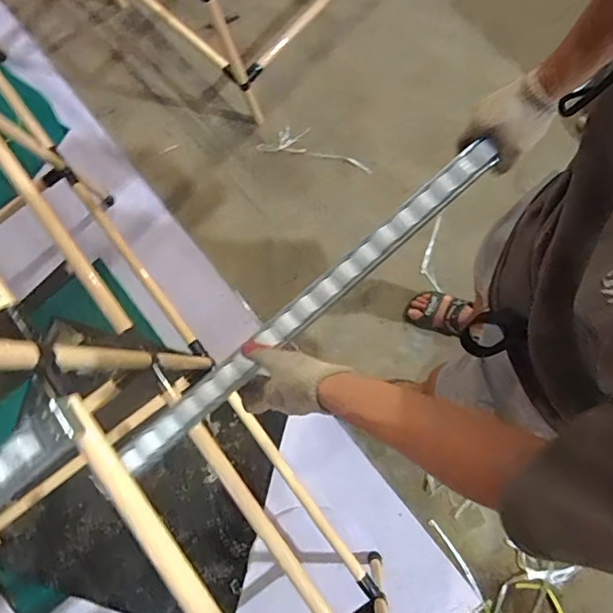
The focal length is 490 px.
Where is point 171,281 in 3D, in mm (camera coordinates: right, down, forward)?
(-407, -75, 1483)

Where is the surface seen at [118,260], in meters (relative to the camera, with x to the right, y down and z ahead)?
(-0.551, -0.135, 1.436)

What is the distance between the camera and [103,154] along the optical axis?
1558 millimetres

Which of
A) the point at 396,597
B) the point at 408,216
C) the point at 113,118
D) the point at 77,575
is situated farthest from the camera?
the point at 113,118

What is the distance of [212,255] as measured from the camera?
5.022 ft

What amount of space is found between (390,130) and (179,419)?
121.4 centimetres

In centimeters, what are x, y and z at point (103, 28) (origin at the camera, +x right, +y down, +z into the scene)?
(-69.8, -95.6, 169.1)

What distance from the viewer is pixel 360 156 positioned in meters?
1.551

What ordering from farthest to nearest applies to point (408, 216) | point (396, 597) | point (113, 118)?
point (113, 118) > point (396, 597) > point (408, 216)

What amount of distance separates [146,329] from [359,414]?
1047 millimetres

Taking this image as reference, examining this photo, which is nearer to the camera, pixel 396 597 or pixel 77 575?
pixel 396 597

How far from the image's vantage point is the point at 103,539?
4.589 feet

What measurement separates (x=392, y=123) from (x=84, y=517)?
150.7 centimetres

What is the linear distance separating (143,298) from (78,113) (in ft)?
2.323

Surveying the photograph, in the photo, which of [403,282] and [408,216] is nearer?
[408,216]

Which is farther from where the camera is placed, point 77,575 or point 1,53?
point 1,53

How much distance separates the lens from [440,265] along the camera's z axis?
58.75 inches

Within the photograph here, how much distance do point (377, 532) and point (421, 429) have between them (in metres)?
1.057

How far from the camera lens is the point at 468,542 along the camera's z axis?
4.525ft

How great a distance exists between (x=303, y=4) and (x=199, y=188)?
742 mm

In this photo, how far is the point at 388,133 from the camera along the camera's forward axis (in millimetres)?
1548

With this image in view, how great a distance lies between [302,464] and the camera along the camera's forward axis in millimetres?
1401

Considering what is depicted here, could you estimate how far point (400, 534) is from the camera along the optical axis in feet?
4.488
